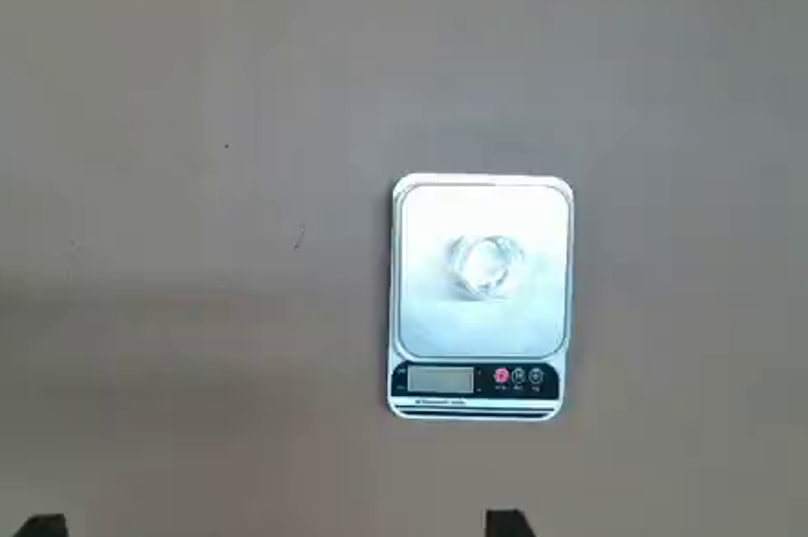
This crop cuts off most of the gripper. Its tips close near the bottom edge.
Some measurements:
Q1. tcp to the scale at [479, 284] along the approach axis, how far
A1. 411 mm

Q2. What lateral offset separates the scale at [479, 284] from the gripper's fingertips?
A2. Right by 132 mm

